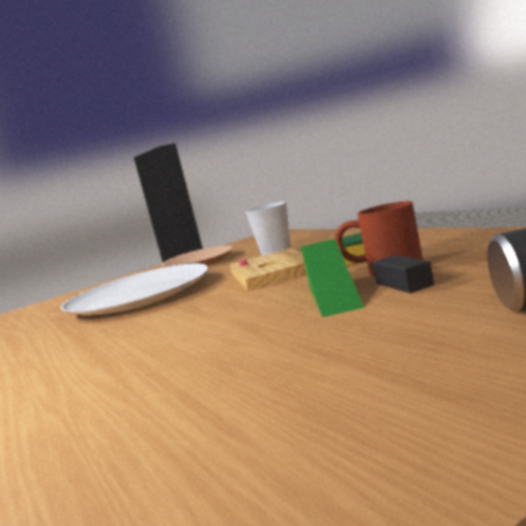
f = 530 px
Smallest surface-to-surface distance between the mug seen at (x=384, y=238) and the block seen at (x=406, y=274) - 9 mm
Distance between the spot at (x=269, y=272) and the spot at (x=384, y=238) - 178 mm
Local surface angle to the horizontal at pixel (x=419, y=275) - 90°
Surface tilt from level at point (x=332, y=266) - 23°
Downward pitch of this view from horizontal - 11°
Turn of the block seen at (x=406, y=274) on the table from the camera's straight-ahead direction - 16°
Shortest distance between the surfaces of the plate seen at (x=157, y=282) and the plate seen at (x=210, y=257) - 26 mm
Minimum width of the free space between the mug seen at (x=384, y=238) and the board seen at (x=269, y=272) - 64 mm
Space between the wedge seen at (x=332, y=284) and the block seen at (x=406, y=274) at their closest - 30 mm
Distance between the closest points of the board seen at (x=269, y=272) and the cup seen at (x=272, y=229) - 24 mm
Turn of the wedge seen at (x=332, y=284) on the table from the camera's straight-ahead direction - 2°
